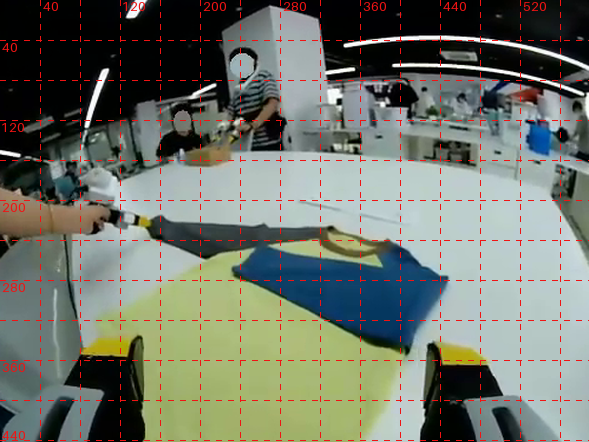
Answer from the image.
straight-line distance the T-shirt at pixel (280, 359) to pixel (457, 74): 7.0 m
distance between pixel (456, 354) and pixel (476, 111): 6.4 m
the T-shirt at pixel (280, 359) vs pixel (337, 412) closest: Pixel (337, 412)
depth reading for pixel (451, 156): 4.0 m
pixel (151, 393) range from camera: 0.2 m
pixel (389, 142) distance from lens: 2.2 m
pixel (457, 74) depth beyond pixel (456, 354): 4.4 m
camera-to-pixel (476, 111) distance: 4.2 m
